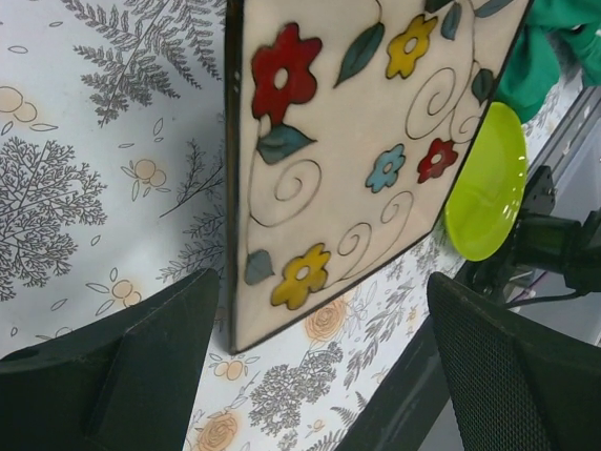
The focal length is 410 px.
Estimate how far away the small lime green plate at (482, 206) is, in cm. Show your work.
True span ~ 14.4 cm
Edge pixels: (461, 255), (520, 123)
Apparent span = sqrt((520 - 461)**2 + (255 - 123)**2) = 145 px
Distance from the camera = focal length * true span / apparent span = 410 * 14.4 / 145 = 40.7 cm
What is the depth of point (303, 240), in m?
0.220
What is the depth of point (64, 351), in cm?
7.5
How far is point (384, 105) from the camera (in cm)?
20.4
